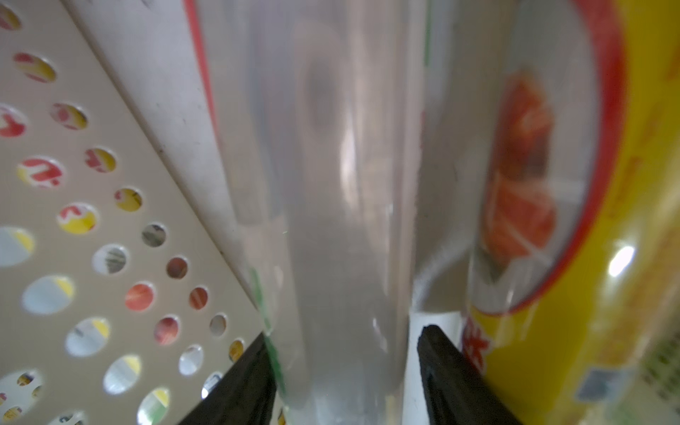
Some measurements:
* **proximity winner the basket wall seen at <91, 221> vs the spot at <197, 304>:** The basket wall seen at <91, 221>
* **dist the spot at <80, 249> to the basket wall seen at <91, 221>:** 0.011 m
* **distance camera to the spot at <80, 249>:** 0.076 m
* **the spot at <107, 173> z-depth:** 0.086 m
